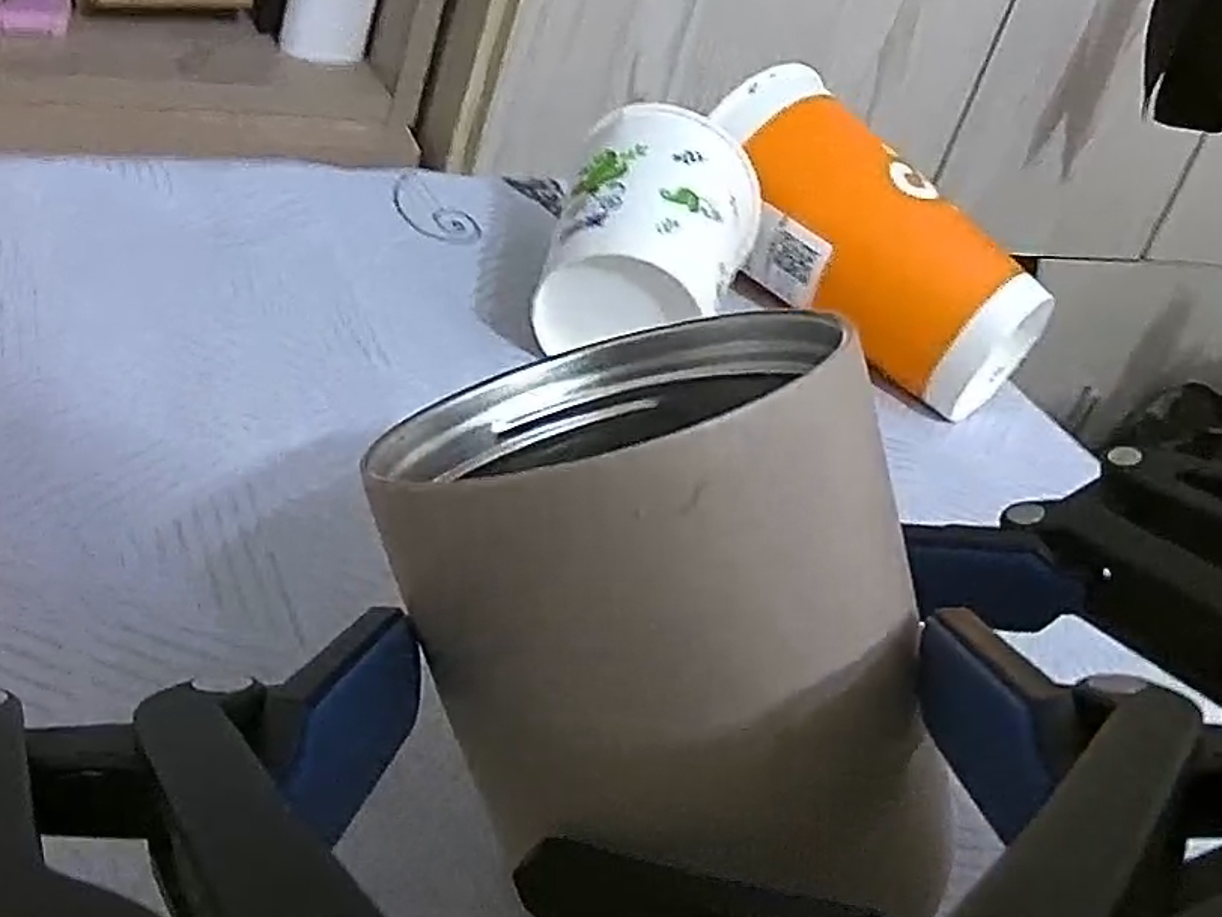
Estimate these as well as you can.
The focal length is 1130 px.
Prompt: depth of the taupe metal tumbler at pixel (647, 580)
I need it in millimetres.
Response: ~123 mm

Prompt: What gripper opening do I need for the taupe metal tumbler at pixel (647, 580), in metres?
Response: ~0.063 m

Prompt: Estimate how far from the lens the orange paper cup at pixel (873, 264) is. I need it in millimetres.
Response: ~398 mm

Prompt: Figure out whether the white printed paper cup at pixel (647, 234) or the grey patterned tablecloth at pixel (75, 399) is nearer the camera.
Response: the grey patterned tablecloth

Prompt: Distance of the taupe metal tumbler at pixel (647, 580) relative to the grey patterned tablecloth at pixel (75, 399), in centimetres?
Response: ~20.5 cm

